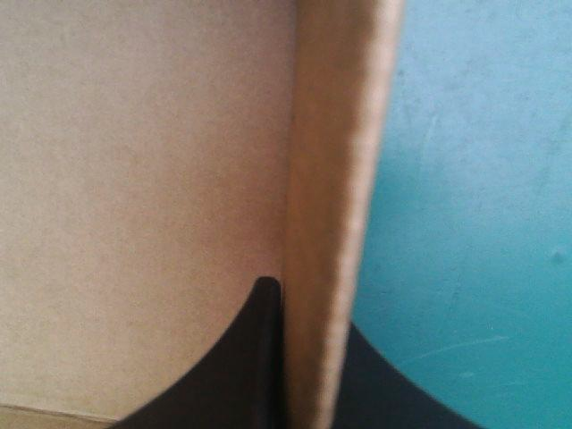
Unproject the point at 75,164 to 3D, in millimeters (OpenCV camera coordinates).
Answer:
(-72, -10, 153)

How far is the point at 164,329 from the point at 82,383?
0.044 m

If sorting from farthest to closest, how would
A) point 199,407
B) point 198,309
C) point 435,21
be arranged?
1. point 198,309
2. point 435,21
3. point 199,407

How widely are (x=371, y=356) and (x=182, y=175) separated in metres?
0.095

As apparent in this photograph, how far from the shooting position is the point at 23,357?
0.578ft

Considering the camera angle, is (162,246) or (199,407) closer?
(199,407)

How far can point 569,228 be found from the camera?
15.5 cm

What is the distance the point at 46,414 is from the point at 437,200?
0.179m

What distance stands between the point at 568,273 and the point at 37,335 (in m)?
0.200

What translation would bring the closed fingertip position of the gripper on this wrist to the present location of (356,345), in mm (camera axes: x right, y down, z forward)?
(12, -3, -37)

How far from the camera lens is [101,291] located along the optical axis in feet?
0.547

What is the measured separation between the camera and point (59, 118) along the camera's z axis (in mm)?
149

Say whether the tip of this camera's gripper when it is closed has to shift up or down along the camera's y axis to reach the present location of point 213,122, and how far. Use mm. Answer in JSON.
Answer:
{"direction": "up", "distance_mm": 56}

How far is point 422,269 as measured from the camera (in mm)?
162

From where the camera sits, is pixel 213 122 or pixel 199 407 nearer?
pixel 199 407

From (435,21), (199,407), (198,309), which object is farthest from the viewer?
(198,309)

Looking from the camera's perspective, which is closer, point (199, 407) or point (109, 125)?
point (199, 407)

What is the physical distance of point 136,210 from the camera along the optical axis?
0.157 meters

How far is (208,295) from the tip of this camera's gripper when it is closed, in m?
0.053

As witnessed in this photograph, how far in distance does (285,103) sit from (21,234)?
4.20 inches

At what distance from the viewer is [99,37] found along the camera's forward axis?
14.1 cm

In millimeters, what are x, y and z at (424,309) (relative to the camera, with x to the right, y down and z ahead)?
(52, 43, 166)

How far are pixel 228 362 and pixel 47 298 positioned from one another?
4.73 inches

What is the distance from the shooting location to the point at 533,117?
0.475 ft

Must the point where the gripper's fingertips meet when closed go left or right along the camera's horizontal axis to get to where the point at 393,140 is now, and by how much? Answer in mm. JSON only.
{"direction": "right", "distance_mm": 35}

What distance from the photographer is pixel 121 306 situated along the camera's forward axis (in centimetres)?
16.8

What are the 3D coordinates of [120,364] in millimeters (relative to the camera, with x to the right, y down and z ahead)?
(-65, 67, 175)
